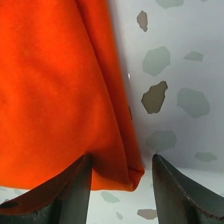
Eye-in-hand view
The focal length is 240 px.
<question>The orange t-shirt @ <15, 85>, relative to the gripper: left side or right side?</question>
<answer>left</answer>
